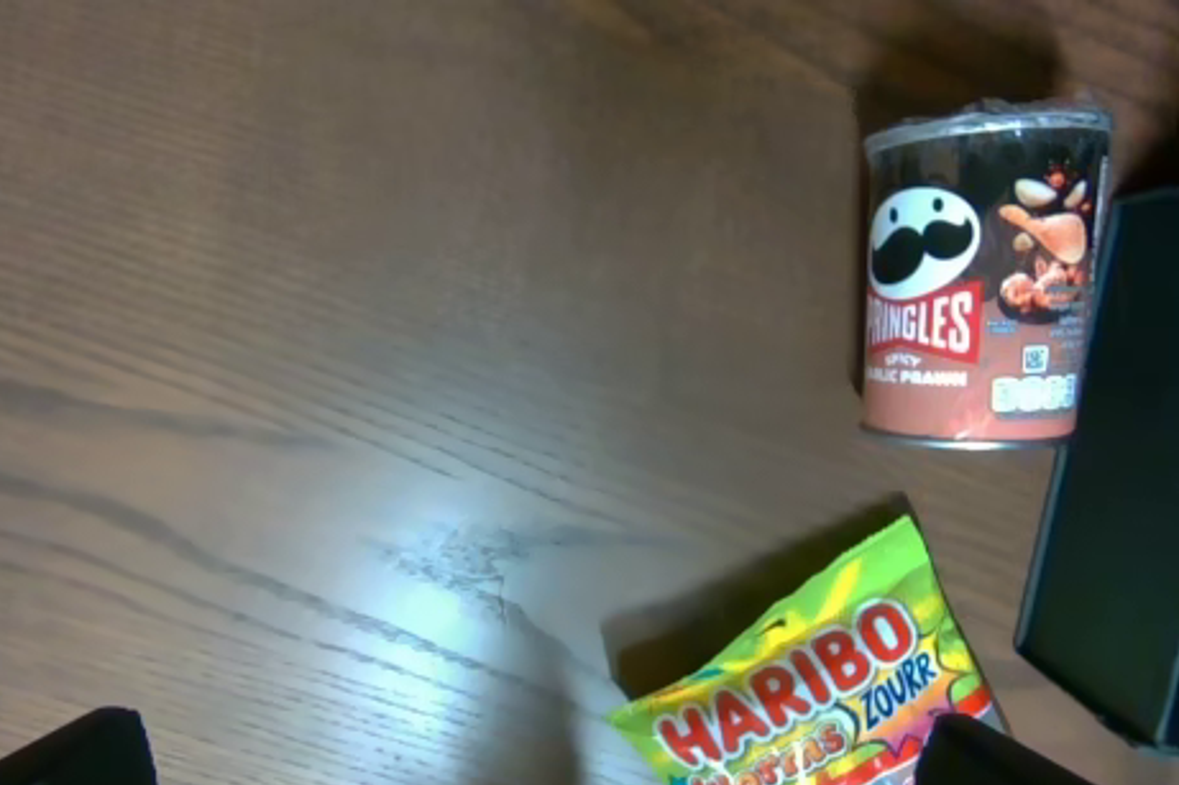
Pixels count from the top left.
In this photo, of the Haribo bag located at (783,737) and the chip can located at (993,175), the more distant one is the Haribo bag.
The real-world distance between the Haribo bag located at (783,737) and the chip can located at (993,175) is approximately 21.3 cm.
